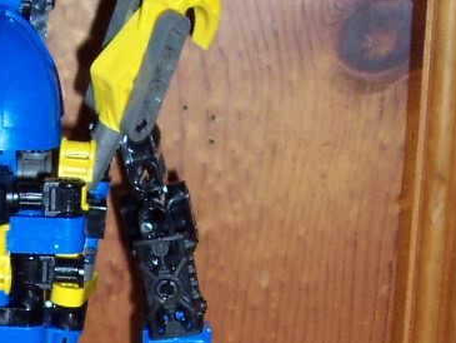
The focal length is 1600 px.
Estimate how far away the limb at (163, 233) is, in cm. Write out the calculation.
Edges: (140, 140), (183, 335)
Real size ≈ 4.9 cm
Apparent size = √((183 − 140)² + (335 − 140)²) = 200 px
Distance from the camera = focal length × real size / apparent size = 1600 × 4.9 / 200 = 39.2 cm
